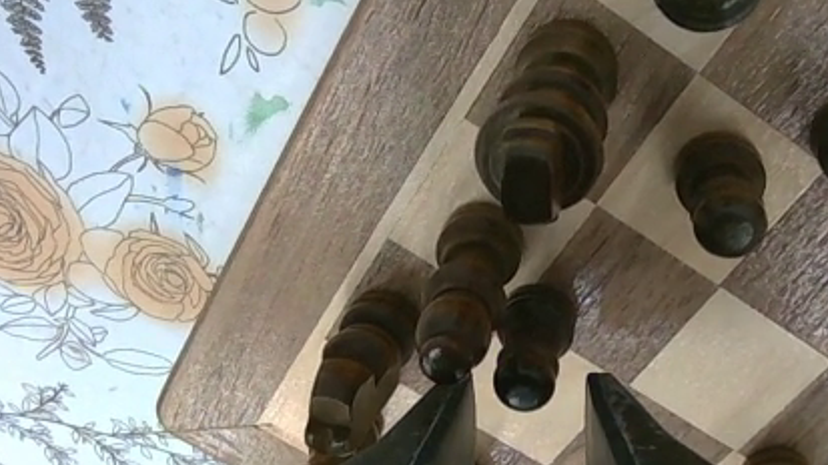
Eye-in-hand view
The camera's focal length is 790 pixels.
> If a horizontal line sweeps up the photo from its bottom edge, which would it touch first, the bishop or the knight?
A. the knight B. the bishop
B
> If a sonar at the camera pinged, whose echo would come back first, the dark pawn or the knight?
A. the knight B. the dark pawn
A
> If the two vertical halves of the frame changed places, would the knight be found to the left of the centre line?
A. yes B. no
A
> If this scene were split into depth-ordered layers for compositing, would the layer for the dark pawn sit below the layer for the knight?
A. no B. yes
B
